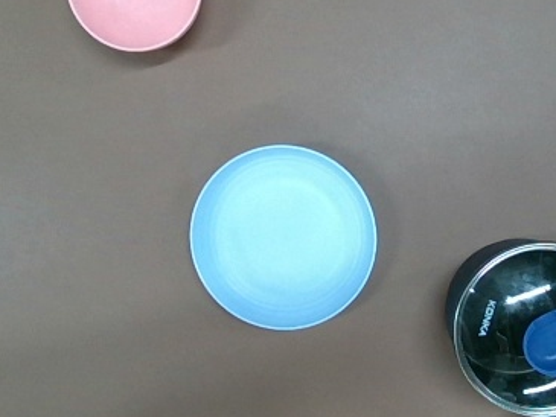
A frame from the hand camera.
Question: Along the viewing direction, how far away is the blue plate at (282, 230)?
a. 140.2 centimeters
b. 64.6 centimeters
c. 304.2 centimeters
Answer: b. 64.6 centimeters

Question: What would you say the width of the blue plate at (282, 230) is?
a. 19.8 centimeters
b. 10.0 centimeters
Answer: a. 19.8 centimeters

